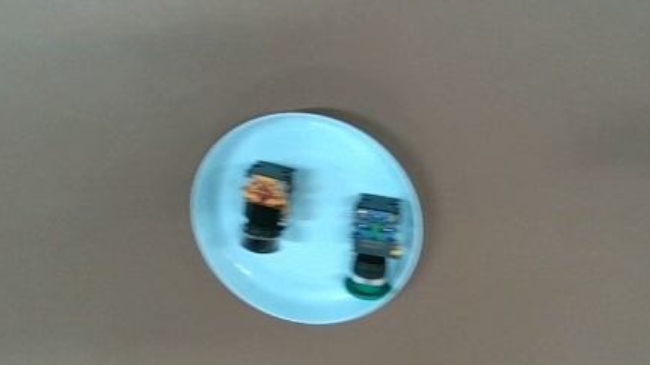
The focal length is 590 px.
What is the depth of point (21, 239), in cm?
53.7
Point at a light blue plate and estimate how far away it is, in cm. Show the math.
Pixel: (296, 282)
Opposite edges: (192, 218), (421, 218)
Span in the image = 421 - 192 = 229 px
Actual span ~ 18.5 cm
Depth = focal length * actual span / span in the image = 590 * 18.5 / 229 = 47.7 cm
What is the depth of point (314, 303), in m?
0.499
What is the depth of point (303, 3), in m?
0.416
